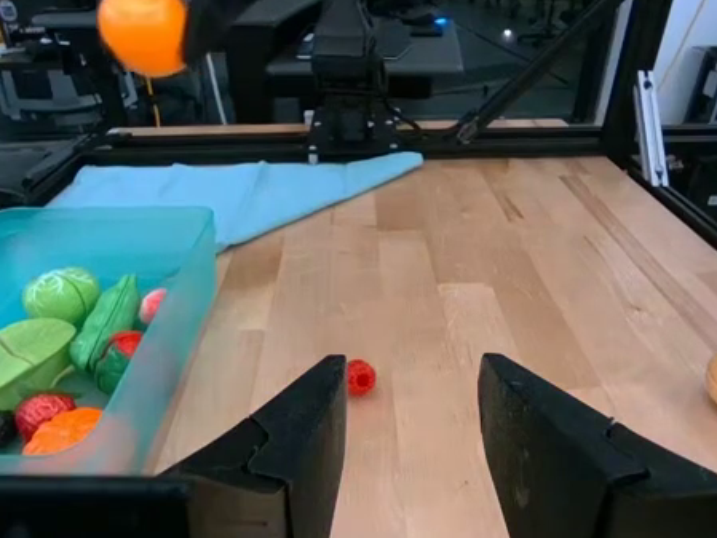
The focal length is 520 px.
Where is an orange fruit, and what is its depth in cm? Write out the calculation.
Position in the image: (142, 19)
Opposite edges: (101, 35), (182, 35)
Size in pixels = 182 − 101 = 81 px
Real size ≈ 4.8 cm
Distance from the camera = focal length × real size / size in pixels = 520 × 4.8 / 81 = 30.8 cm
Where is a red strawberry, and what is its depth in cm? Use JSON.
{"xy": [47, 404], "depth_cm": 29.1}
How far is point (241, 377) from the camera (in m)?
0.354
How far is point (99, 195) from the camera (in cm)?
60.6
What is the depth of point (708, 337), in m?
0.389
